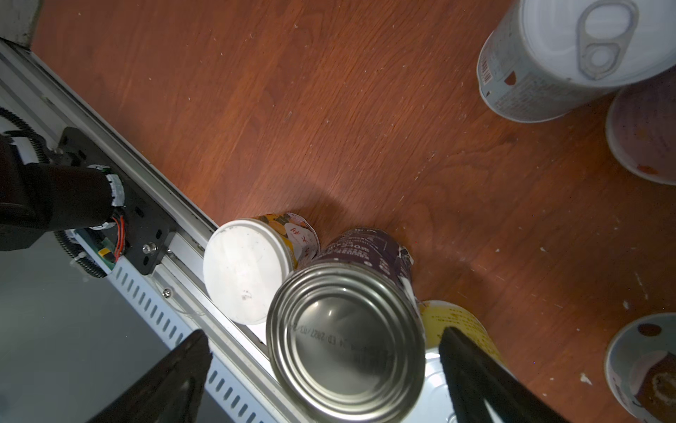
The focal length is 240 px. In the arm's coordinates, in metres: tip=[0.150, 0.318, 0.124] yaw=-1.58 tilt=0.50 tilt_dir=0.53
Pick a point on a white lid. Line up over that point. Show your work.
White lid: pixel (245, 270)
Spot straight below the gripper: (328, 328)
Offset right in the image ≈ -0.065 m
Offset up in the image ≈ 0.008 m
Image right, in the arm's axes = (cos(yaw), sin(yaw)) = (cos(-1.58), sin(-1.58)) = (-0.009, -1.000)
Image up, in the arm's axes = (-sin(yaw), cos(yaw)) = (1.000, -0.009)
Move = offset right × image right + offset up × image up = -0.065 × (-0.009, -1.000) + 0.008 × (1.000, -0.009) = (0.009, 0.065) m
New position = tip + move = (0.150, 0.318) + (0.009, 0.065) = (0.159, 0.383) m
Length of the move = √(0.009² + 0.065²) = 0.066 m
Lined up before moving (within 0.02 m)? 0.066 ≥ 0.02, so no
